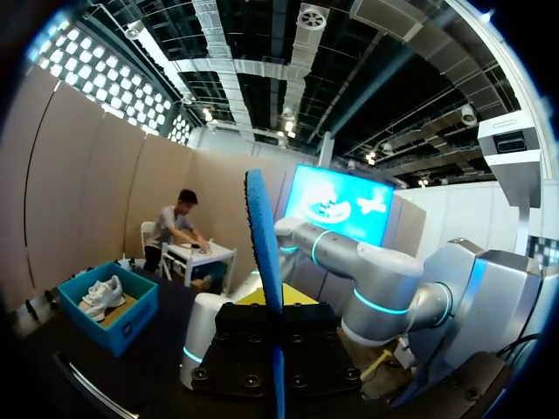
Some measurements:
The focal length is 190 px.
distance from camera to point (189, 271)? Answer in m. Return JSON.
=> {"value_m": 1.42}
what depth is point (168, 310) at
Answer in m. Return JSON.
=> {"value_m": 0.65}
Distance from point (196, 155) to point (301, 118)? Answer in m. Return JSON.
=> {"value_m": 4.50}
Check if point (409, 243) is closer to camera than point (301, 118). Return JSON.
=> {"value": true}
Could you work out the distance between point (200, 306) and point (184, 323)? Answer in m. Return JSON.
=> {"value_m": 0.55}
